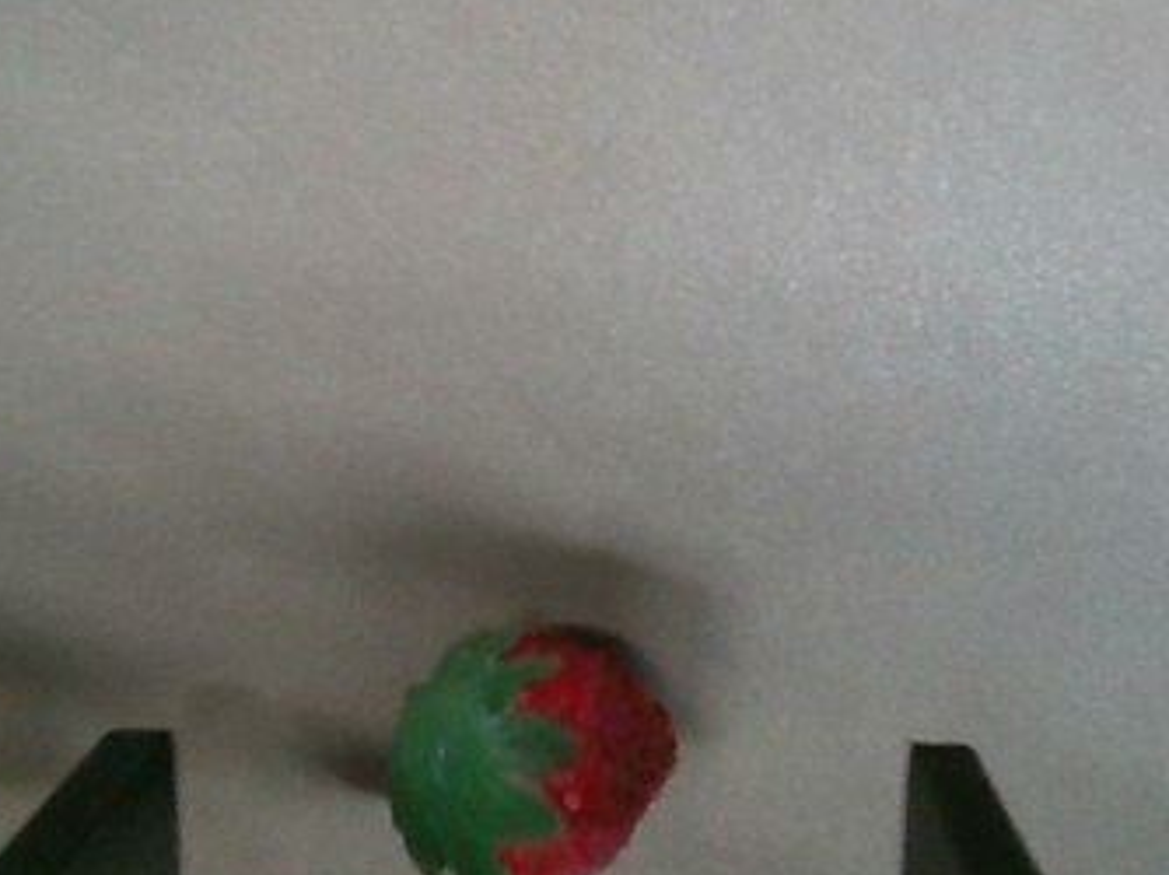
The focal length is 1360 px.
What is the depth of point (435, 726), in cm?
15.6
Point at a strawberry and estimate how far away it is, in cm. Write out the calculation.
Position in the image: (533, 754)
Edge pixels: (408, 840), (641, 679)
Size in the image = sqrt((641 - 408)**2 + (840 - 679)**2) = 283 px
Real size ~ 3.3 cm
Distance from the camera = focal length * real size / size in the image = 1360 * 3.3 / 283 = 15.9 cm
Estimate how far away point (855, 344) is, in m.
0.170
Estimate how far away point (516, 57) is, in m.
0.156
